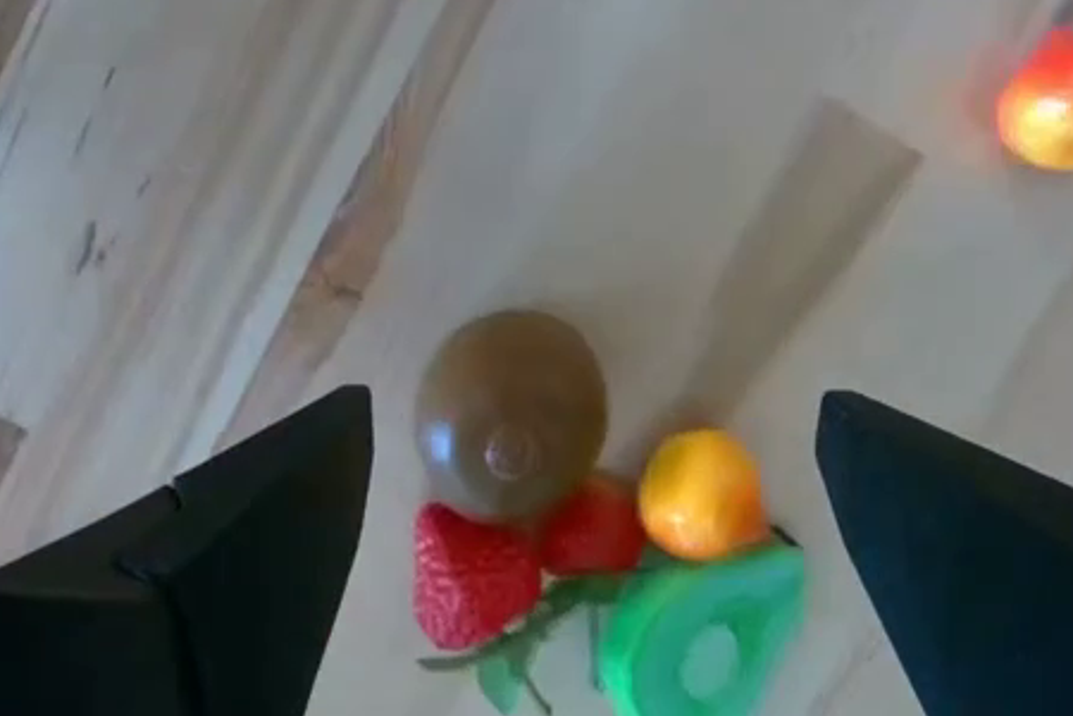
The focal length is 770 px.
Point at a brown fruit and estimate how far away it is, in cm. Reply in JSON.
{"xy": [513, 387], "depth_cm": 17.5}
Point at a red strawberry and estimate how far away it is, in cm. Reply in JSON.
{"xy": [478, 564], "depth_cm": 18.1}
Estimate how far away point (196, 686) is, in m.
0.061
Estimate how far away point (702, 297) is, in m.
0.203
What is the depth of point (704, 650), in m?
0.186
